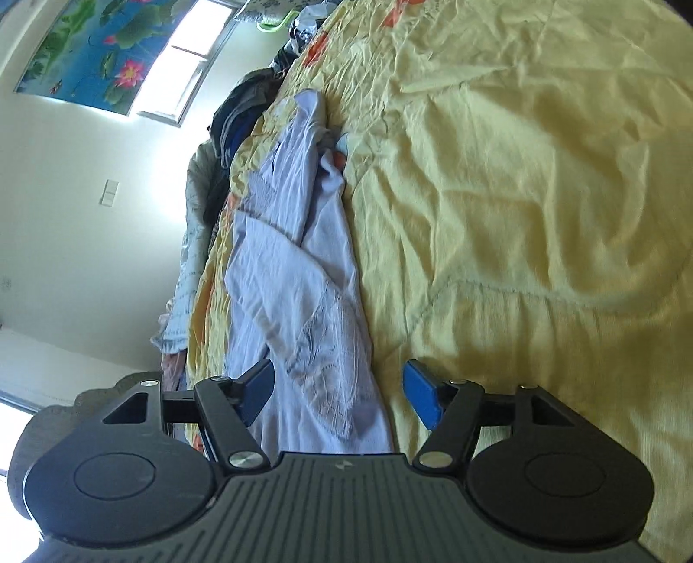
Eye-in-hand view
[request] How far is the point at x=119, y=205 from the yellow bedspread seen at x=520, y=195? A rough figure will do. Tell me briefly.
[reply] Around 2.35 m.
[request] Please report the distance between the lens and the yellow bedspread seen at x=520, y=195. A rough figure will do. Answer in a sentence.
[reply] I'd estimate 0.12 m.
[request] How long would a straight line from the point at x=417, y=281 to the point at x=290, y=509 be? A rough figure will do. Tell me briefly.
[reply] Straight line: 0.14 m.
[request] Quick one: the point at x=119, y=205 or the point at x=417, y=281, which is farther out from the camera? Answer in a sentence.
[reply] The point at x=119, y=205 is the more distant one.
